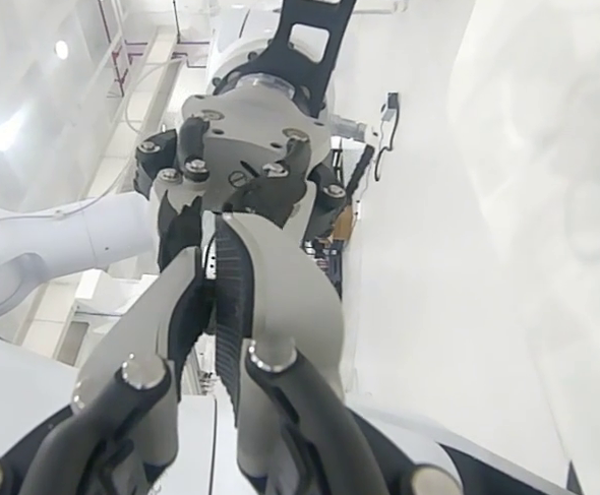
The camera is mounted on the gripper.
**which one is more distant pixel (x=425, y=473) or pixel (x=109, y=16)**
Pixel (x=109, y=16).

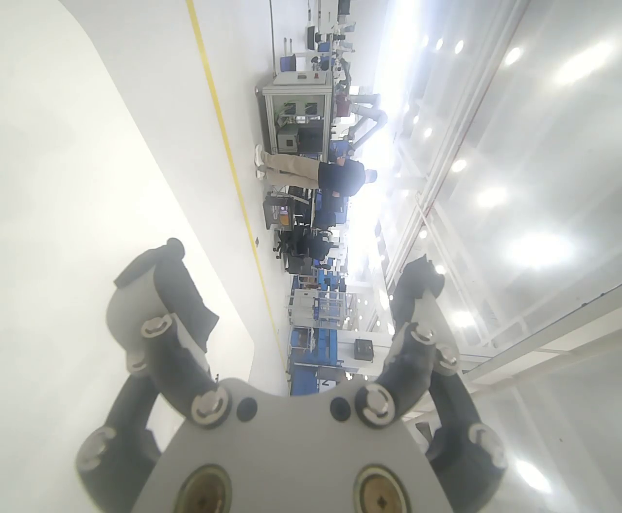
**which one is more distant pixel (x=104, y=256) or pixel (x=164, y=19)**
Pixel (x=164, y=19).

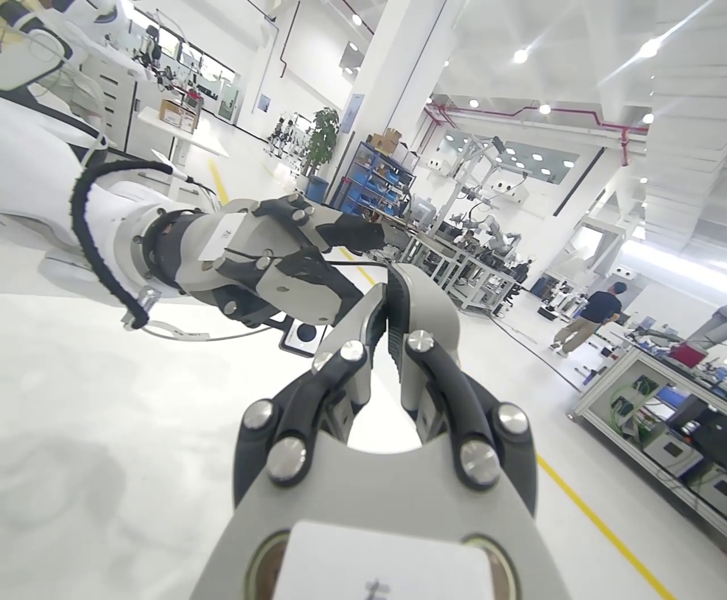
**which one is more distant pixel (x=657, y=236) or pixel (x=634, y=82)**
Pixel (x=657, y=236).

